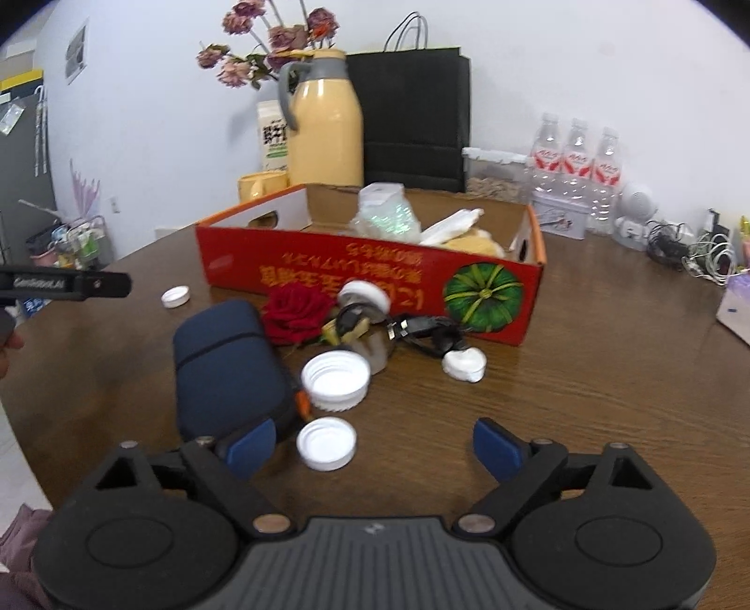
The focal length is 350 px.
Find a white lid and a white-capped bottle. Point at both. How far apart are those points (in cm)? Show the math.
White lid: at (326, 443), depth: about 17.8 cm
White-capped bottle: at (605, 172), depth: about 50.9 cm
Offset across the image: about 60.0 cm
Depth offset = 50.9 - 17.8 = 33.1 cm
Total distance = sqrt(offset across the image^2 + depth offset^2) = sqrt(60.0^2 + 33.1^2) = 68.5 cm
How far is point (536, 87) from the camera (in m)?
0.518
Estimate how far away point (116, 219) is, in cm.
132.5
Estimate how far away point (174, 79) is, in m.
0.813
